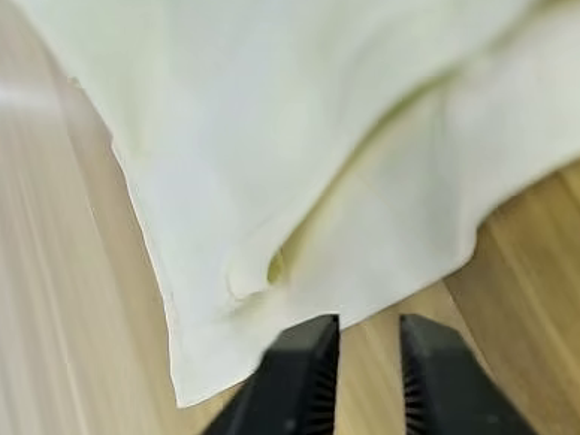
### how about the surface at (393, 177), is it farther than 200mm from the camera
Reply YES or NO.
NO

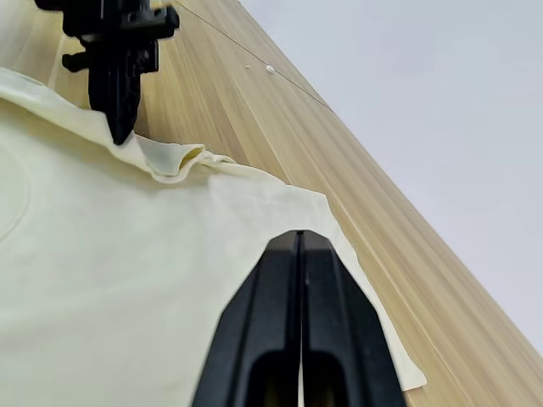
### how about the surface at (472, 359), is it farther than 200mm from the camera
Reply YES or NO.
YES

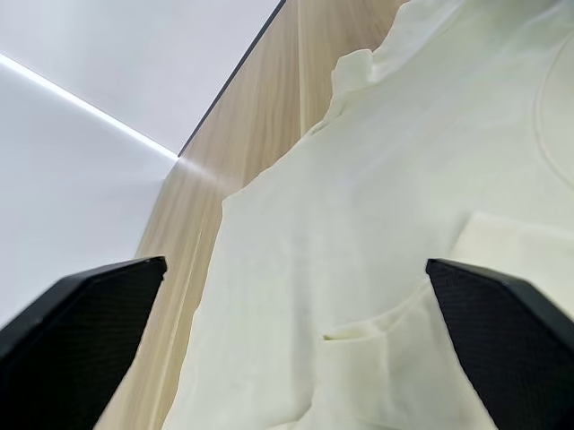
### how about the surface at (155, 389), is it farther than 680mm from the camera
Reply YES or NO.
NO

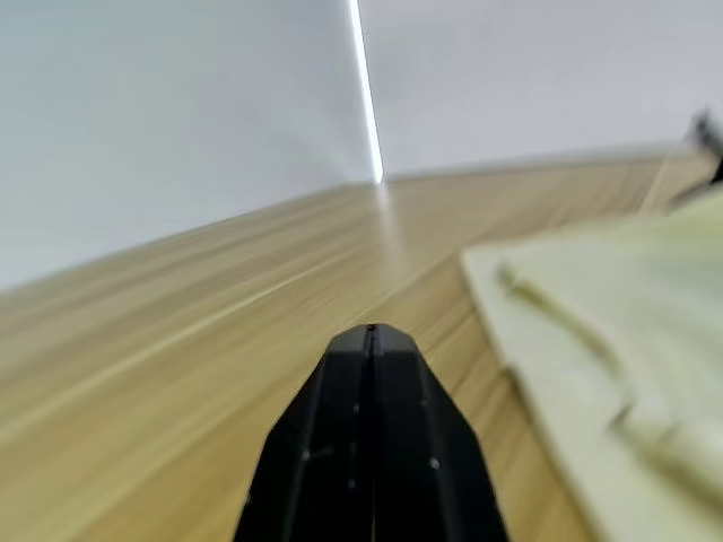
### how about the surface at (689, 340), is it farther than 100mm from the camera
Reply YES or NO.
YES

